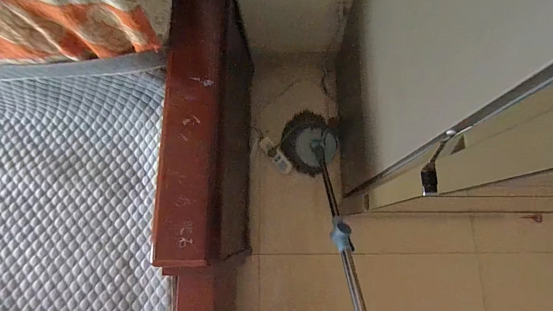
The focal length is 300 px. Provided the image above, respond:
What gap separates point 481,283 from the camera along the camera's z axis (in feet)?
3.315

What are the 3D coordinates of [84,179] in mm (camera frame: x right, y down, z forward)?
(-499, 64, 778)

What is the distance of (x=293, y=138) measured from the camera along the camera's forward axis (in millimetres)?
1140

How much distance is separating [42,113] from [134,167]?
0.988ft

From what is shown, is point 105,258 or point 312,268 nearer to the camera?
point 105,258

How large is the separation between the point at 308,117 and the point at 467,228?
681 mm

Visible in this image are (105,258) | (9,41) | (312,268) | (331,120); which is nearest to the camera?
(9,41)

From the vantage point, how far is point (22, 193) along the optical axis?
0.773 m

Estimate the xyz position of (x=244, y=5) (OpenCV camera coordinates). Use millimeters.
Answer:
(-125, -573, 1147)

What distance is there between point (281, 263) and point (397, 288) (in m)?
0.448

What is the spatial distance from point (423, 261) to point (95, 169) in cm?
113.0

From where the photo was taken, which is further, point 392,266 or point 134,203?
point 392,266

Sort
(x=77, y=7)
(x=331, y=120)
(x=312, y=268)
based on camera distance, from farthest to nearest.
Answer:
(x=331, y=120)
(x=312, y=268)
(x=77, y=7)

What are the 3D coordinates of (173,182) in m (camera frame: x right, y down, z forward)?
(-0.208, 0.054, 0.602)

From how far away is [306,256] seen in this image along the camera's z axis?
3.662 feet

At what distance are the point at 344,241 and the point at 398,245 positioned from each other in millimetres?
519

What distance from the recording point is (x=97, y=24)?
0.589 metres

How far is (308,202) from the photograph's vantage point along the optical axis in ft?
3.733

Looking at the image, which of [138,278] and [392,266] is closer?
[138,278]

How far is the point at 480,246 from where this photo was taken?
103.2 cm

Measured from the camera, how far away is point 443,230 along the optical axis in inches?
42.53

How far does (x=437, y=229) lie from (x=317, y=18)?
0.909 m

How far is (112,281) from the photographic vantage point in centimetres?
71.6
